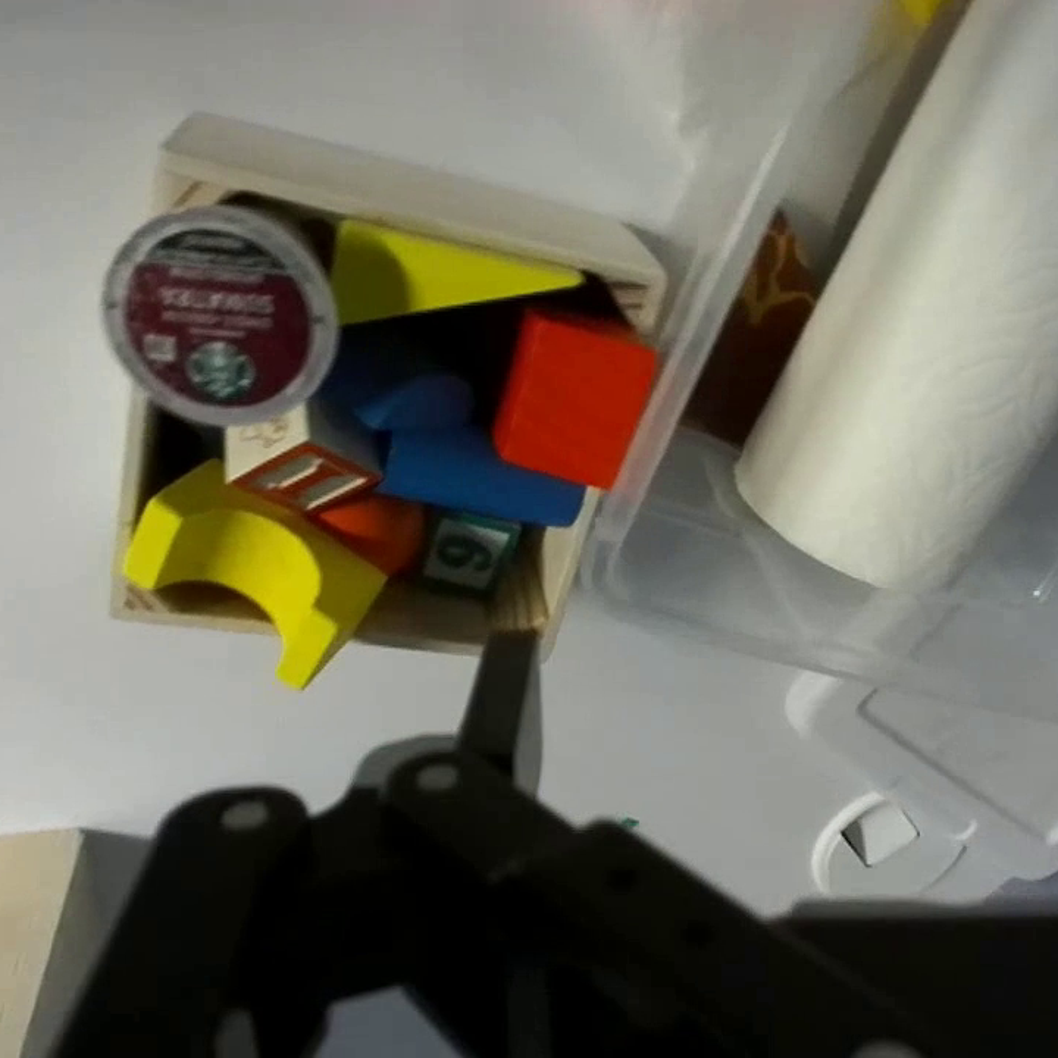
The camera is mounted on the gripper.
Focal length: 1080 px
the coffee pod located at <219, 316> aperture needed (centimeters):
5.0
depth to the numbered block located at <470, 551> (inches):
13.8
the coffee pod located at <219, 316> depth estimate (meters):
0.241
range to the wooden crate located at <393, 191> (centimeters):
28.3
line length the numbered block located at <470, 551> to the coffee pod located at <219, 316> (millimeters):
129
